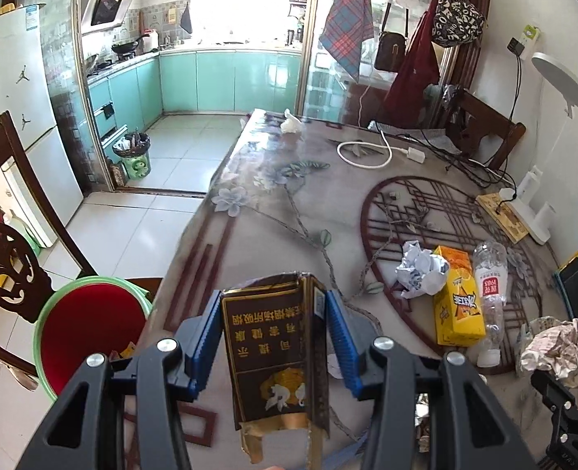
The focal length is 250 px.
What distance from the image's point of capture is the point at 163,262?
115.1 centimetres

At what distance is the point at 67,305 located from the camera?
0.301 meters

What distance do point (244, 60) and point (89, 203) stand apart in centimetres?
189.2

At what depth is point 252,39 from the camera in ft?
7.034

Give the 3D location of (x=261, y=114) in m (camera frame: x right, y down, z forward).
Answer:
(-0.071, -0.326, 0.627)

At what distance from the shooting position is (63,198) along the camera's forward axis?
1.137m

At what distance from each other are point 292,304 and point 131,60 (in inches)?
97.52

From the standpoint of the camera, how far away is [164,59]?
1.921 meters

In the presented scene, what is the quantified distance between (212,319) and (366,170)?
46.6cm

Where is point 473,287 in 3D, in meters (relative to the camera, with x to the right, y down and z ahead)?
(0.243, 0.070, 0.263)

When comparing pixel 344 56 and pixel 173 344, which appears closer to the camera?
pixel 173 344

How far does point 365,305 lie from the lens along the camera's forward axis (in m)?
0.279

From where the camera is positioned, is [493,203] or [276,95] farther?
[276,95]

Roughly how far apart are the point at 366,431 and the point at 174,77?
2.936 metres

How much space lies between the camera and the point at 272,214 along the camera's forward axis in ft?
1.196

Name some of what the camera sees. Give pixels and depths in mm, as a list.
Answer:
- bin (89,336): 356 mm
- torn packet (274,344): 101 mm

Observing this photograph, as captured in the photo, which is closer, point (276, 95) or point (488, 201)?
point (488, 201)

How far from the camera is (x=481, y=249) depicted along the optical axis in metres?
0.287
